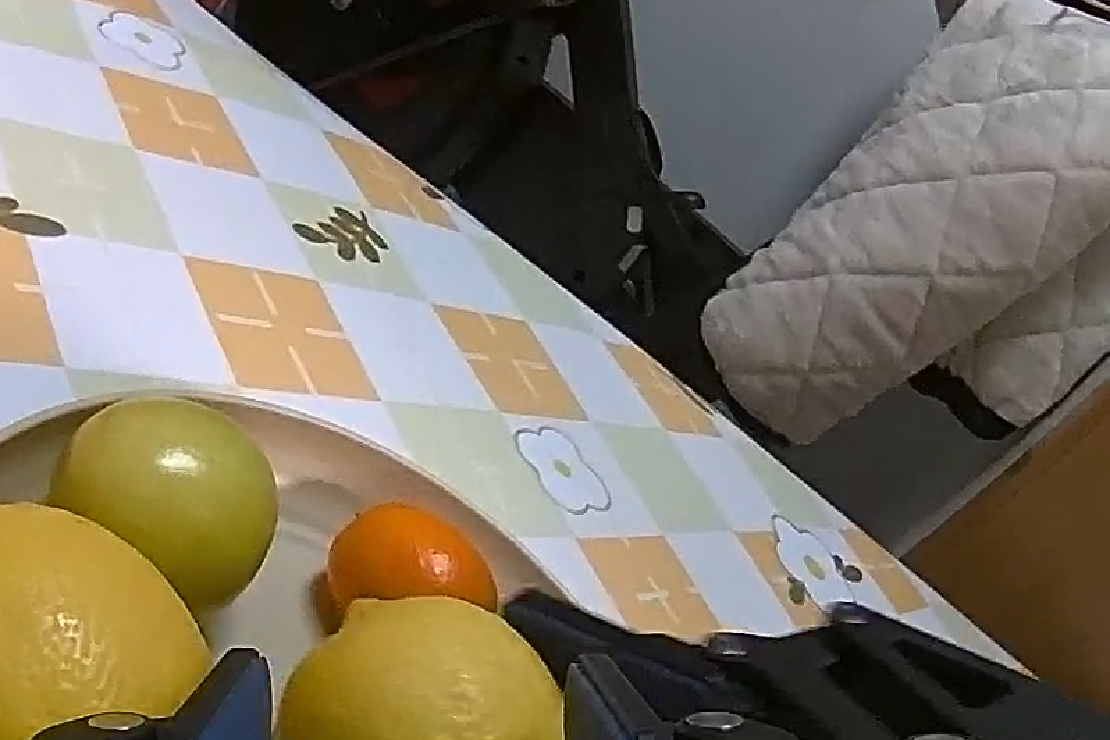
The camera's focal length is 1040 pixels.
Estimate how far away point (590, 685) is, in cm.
13.3
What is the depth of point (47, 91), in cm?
34.0
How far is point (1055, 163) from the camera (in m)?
0.698
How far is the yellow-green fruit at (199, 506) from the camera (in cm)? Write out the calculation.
Actual span: about 4.5 cm
Edges: (84, 420), (266, 556)
Span in the image = sqrt((266 - 84)^2 + (556 - 420)^2) = 227 px
Depth = focal length * actual span / span in the image = 1040 * 4.5 / 227 = 20.6 cm
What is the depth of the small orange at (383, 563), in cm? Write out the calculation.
Actual span: about 3.8 cm
Edges: (320, 573), (479, 549)
Span in the image = sqrt((479 - 320)^2 + (573 - 549)^2) = 161 px
Depth = focal length * actual span / span in the image = 1040 * 3.8 / 161 = 24.5 cm
